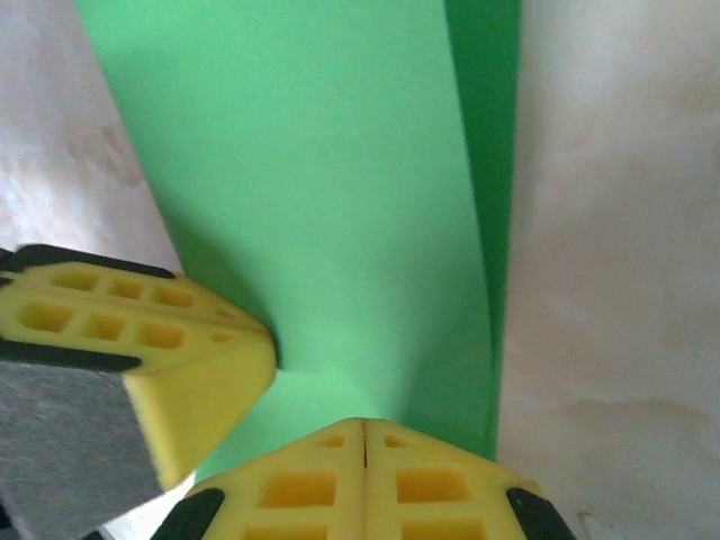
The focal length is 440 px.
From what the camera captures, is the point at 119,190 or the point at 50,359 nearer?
the point at 50,359

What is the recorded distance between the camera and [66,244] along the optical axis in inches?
8.21

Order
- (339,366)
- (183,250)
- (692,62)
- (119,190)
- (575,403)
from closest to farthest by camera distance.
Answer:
(692,62), (575,403), (339,366), (183,250), (119,190)

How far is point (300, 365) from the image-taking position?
11.6cm

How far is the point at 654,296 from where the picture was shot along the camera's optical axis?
0.062 meters

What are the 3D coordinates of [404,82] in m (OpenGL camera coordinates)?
(0.008, 0.033, -0.075)

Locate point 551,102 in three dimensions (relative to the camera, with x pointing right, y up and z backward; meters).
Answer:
(0.028, 0.025, -0.063)

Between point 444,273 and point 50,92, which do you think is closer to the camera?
point 444,273

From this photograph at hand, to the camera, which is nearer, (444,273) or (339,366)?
(444,273)

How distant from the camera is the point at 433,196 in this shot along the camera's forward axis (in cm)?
7.9

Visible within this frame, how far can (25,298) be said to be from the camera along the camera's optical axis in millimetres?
98

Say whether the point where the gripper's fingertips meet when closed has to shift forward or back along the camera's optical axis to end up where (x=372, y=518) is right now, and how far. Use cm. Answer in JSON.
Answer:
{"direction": "back", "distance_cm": 3.6}

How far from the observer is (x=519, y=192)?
0.070m

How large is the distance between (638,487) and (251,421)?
0.107 meters

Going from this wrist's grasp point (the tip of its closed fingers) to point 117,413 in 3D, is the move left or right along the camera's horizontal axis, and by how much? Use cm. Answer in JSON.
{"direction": "left", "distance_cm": 5.1}

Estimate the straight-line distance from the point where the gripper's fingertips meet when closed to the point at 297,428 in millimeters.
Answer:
39

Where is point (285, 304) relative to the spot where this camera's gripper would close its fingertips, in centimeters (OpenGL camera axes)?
(-2.0, 2.8, -1.9)

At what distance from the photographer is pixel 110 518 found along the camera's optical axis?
10.1 cm

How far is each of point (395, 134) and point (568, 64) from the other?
0.030 metres

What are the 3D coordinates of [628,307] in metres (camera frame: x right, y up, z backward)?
(0.039, -0.005, -0.064)

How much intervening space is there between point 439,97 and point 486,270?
0.099ft

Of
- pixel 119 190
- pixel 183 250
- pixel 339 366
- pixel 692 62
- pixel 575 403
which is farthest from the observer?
pixel 119 190

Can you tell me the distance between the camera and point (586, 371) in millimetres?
71

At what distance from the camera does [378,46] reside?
75 millimetres

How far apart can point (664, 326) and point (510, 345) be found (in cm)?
2.4

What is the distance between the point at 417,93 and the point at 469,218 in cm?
2.3

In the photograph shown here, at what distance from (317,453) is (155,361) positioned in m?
0.043
